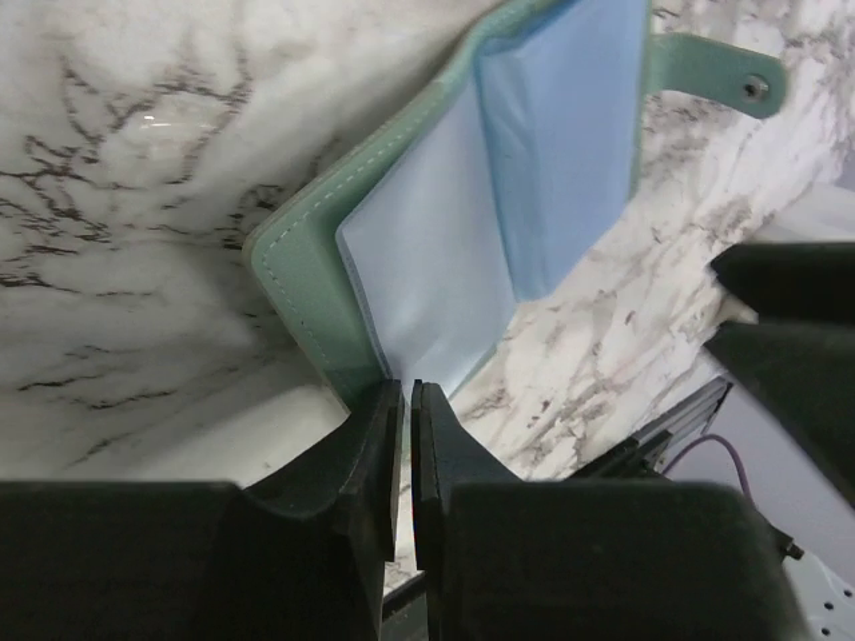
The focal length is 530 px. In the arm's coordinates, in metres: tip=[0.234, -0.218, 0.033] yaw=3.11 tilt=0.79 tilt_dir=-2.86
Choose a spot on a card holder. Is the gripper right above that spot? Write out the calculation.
Card holder: pixel (476, 196)
Spot straight below the gripper: (404, 390)
Error right in the image: about 0.038 m
Error up in the image: about 0.044 m
Image right, in the arm's axes = (cos(yaw), sin(yaw)) = (cos(3.11), sin(3.11)) = (-1.000, 0.032)
Image up, in the arm's axes = (-sin(yaw), cos(yaw)) = (-0.032, -1.000)
Move = error right * image right + error up * image up = 0.038 * (-1.000, 0.032) + 0.044 * (-0.032, -1.000) = (-0.039, -0.043) m
Target = tip + move = (0.234, -0.218) + (-0.039, -0.043) = (0.195, -0.261) m
Length of the move = sqrt((-0.039)^2 + (-0.043)^2) = 0.058 m
Lined up (within 0.02 m)? 0.058 >= 0.02, so no
